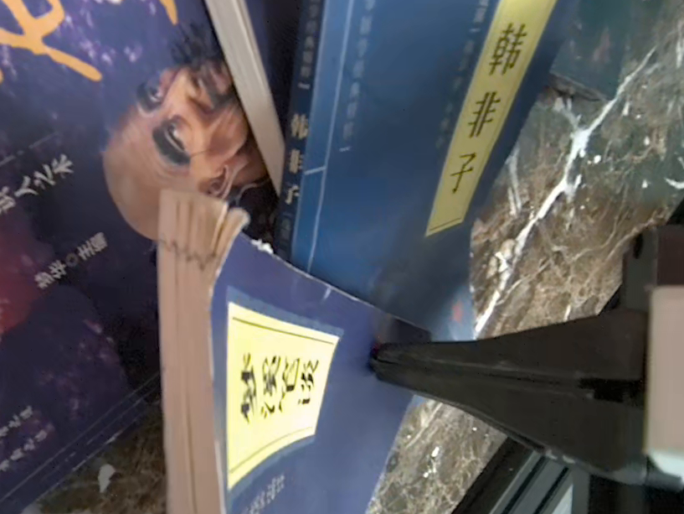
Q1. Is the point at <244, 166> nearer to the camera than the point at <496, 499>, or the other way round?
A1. point at <244, 166>

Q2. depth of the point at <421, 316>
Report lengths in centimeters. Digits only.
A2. 24.3

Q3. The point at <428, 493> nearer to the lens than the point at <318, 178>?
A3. no

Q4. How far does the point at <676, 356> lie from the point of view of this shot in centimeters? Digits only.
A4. 12.3

